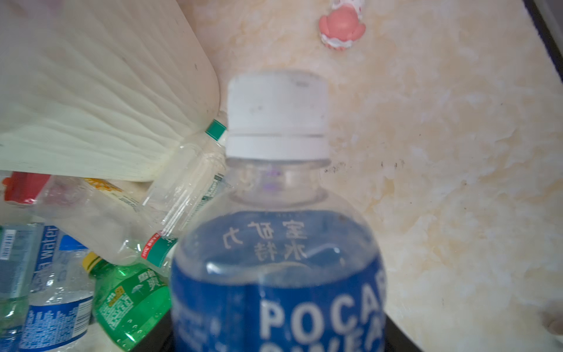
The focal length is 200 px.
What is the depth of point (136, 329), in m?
0.197
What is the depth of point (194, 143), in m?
0.236
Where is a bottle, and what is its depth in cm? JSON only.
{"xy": [132, 297], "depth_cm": 20.7}
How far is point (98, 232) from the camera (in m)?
0.226
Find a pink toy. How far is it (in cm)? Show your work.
Position in the image: (341, 28)
Edge pixels: (318, 25), (364, 25)
Apparent span = 364 - 318 = 46 px
Actual span: about 5.9 cm
Distance = focal length * actual span / apparent span = 200 * 5.9 / 46 = 25.7 cm
